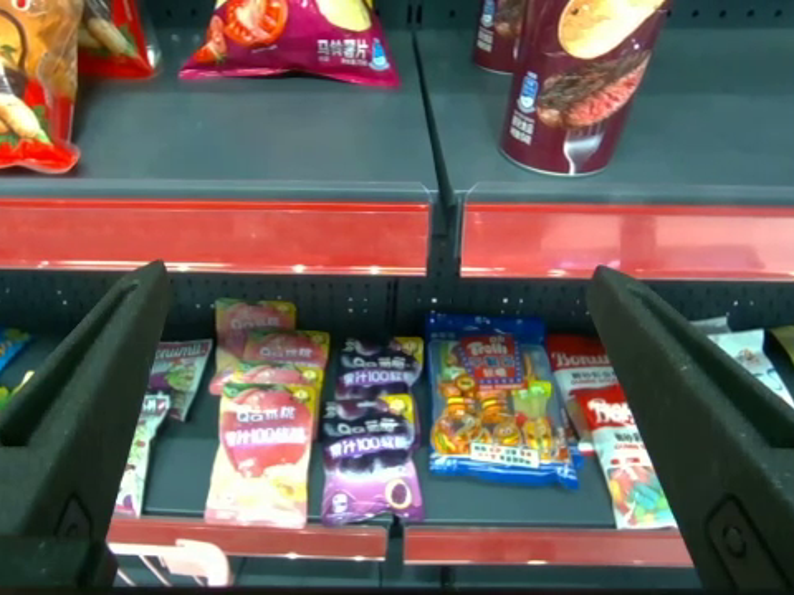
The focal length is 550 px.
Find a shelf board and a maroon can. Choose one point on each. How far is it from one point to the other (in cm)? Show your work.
Shelf board: at (730, 197), depth ≈ 29.3 cm
Maroon can: at (586, 47), depth ≈ 27.2 cm
Offset across the image ≈ 11.2 cm
Depth offset = 29.3 − 27.2 = 2.1 cm
Total distance = √(offset across the image² + depth offset²) = √(11.2² + 2.1²) = 11.4 cm
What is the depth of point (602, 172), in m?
0.317
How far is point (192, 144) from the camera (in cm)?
34.4
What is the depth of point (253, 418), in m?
0.631
